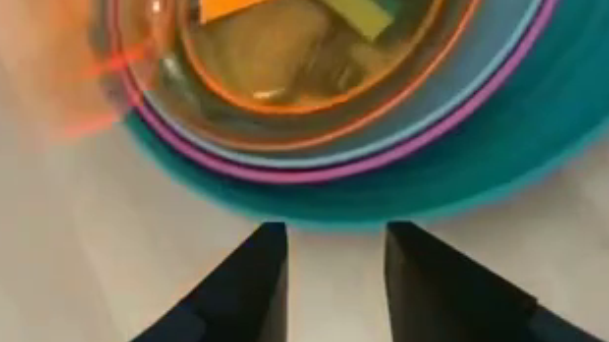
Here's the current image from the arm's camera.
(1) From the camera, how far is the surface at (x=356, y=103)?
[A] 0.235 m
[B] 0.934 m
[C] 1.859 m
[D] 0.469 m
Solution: A
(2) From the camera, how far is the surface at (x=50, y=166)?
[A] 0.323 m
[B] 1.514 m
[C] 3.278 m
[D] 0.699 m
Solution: A
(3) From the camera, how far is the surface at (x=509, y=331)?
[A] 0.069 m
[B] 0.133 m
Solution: A
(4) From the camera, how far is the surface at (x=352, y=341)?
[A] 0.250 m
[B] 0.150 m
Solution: A
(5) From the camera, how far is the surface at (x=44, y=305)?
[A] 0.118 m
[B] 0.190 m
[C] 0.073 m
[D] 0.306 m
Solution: D
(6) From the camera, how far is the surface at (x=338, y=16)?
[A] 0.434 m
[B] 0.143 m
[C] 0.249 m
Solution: C
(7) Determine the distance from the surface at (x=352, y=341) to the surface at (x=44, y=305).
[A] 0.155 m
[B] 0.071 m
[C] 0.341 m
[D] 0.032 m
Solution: A
